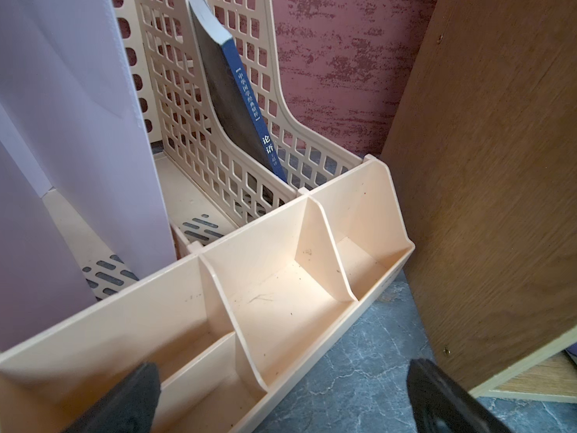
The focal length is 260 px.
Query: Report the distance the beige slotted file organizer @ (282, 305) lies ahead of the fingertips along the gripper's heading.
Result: about 3.1 inches
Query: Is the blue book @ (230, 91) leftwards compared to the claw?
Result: yes
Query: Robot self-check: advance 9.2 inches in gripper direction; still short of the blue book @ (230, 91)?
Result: no
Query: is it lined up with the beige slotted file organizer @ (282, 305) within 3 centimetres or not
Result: no
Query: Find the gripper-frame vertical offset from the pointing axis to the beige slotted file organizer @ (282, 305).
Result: 1.7 inches down
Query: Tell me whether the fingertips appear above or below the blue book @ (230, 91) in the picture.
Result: below
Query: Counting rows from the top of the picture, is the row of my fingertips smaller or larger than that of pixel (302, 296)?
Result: larger
